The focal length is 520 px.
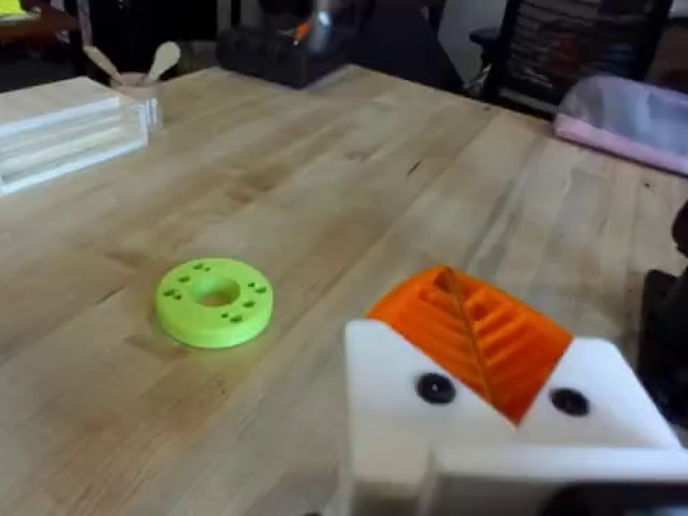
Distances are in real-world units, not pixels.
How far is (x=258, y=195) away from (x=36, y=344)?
0.279 meters

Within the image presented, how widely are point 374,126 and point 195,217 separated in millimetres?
364

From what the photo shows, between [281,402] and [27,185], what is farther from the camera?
[27,185]

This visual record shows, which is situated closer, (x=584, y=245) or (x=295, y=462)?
(x=295, y=462)

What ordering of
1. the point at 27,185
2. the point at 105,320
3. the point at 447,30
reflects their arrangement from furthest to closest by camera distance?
1. the point at 447,30
2. the point at 27,185
3. the point at 105,320

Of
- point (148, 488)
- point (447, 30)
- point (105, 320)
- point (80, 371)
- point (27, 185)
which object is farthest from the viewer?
point (447, 30)

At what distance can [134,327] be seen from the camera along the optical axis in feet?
1.280

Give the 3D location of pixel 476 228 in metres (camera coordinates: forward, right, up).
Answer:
(0.583, 0.145, 0.032)

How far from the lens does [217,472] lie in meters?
0.306

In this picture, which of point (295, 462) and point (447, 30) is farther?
point (447, 30)

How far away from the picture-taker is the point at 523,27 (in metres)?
2.351

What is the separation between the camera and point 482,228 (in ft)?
1.918

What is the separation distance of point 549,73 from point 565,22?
217mm

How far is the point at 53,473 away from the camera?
0.290m

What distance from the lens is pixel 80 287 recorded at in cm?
41.7

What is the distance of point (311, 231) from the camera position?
0.533 meters

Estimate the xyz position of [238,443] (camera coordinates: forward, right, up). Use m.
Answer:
(0.323, -0.066, -0.116)

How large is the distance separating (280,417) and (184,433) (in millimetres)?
62

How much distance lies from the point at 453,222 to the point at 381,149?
187 millimetres

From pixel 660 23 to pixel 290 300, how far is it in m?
2.115

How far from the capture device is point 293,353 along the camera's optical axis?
1.287ft

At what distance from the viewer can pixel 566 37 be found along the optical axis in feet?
7.503

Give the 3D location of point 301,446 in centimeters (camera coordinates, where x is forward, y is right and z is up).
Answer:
(32.9, -2.7, -12.0)
